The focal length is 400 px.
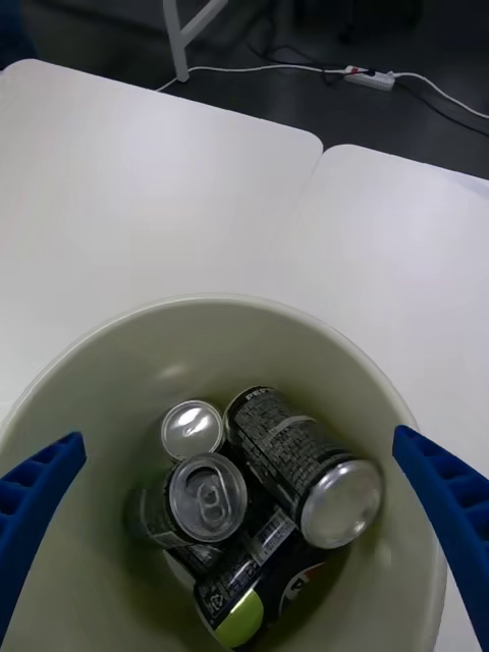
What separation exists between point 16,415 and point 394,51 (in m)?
2.505

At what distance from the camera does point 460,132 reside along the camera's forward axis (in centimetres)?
175.7

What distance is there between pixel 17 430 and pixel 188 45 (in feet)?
8.422

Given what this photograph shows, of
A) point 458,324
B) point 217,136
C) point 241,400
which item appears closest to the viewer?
point 241,400

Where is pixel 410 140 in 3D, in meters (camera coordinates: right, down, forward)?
(0.741, -0.836, 1.765)

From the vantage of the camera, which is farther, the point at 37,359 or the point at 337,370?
the point at 37,359

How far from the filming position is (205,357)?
27.0 cm

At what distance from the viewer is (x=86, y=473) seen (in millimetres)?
257

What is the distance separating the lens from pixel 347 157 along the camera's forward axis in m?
0.573

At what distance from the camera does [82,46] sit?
2.209m

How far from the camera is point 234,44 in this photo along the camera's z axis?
7.092ft

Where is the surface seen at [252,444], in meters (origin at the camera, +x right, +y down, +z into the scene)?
(0.006, 0.073, 0.250)

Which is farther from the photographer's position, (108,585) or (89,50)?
(89,50)

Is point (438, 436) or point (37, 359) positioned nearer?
point (438, 436)

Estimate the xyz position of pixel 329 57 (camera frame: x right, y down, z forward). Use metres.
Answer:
(0.447, -1.400, 2.052)

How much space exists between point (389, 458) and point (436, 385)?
0.254 meters

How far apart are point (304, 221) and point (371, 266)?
0.107 m

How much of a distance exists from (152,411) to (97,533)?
0.086 m

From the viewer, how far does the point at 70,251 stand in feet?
1.733

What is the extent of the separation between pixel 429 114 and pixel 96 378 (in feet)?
6.905

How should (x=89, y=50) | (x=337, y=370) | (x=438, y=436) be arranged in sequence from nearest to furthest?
(x=337, y=370), (x=438, y=436), (x=89, y=50)

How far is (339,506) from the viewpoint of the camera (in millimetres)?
205

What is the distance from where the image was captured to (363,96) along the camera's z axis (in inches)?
75.05
